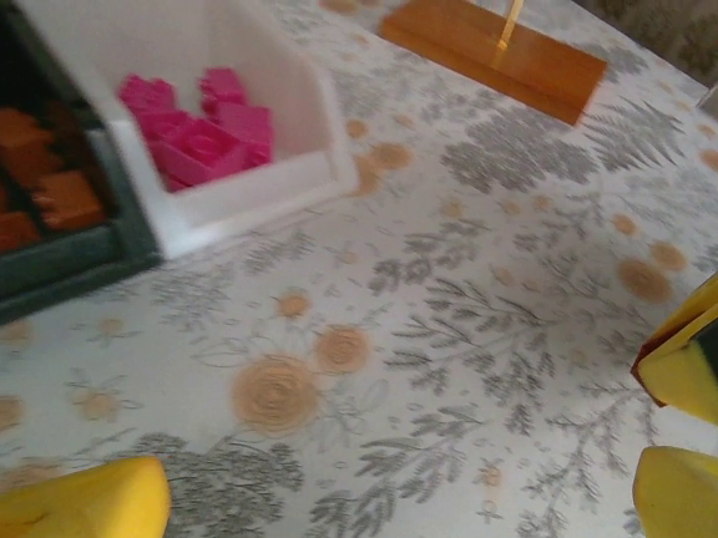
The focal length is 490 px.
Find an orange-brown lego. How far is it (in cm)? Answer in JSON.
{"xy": [69, 204], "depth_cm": 23.7}
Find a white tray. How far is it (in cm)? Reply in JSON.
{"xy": [105, 40], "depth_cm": 30.4}
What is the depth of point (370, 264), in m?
0.30
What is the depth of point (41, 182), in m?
0.24
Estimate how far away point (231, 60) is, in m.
0.33
